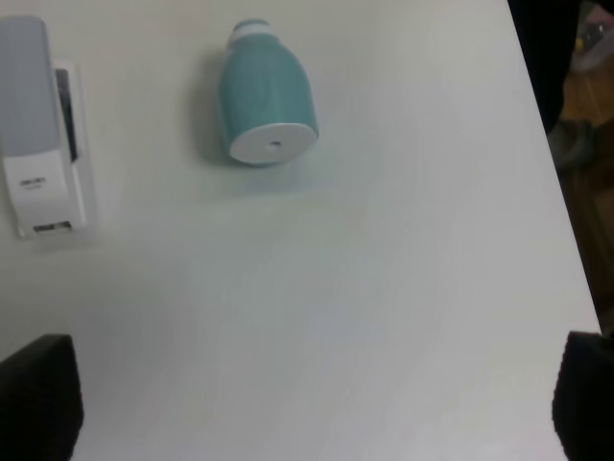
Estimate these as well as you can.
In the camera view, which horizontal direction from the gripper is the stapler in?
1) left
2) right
1
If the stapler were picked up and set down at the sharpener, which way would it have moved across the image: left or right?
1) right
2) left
1
